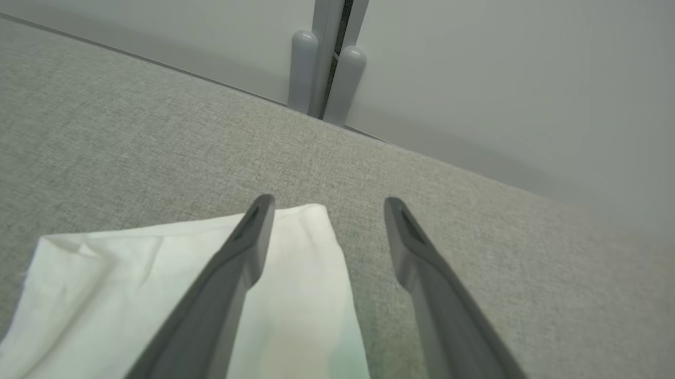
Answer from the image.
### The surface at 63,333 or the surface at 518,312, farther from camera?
surface at 518,312

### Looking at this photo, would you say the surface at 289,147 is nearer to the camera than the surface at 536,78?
Yep

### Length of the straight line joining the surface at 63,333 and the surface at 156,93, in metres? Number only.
0.127

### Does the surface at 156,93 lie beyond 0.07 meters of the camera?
Yep

